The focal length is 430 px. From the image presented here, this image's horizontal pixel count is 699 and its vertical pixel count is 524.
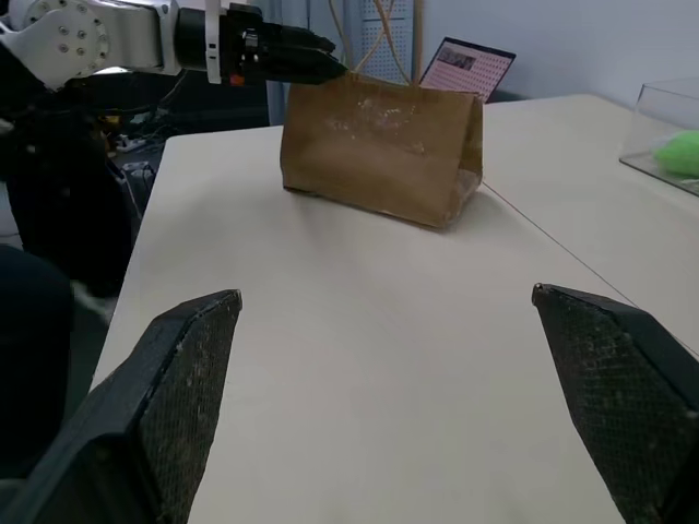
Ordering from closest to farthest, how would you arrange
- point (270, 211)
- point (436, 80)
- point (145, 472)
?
point (145, 472) → point (270, 211) → point (436, 80)

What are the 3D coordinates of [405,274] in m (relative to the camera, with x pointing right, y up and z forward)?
(0.051, -0.010, 0.355)

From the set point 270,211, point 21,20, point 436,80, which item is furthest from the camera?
point 436,80

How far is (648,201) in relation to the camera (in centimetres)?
44.8

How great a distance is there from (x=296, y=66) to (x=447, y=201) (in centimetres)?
17.8

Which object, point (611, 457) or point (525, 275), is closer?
point (611, 457)

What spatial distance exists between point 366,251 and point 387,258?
0.84 inches

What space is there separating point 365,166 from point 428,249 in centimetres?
10.9

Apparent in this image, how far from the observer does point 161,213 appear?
0.464 meters

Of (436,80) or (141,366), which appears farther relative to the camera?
(436,80)

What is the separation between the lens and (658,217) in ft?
1.385

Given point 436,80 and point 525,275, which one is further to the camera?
point 436,80

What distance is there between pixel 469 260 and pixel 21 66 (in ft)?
1.231

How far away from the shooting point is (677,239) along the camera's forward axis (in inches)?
15.24

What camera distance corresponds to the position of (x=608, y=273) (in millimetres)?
348

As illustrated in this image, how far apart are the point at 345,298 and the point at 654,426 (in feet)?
0.892

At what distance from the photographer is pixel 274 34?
354mm

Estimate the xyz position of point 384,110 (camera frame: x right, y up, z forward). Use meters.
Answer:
(0.039, 0.144, 0.409)

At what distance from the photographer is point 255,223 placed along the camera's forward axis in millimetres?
433

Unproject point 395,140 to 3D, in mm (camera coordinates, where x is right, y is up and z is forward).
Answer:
(50, 116, 410)

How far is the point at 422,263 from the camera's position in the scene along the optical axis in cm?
36.7

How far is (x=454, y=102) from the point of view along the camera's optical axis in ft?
1.259

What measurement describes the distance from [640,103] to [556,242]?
252 mm
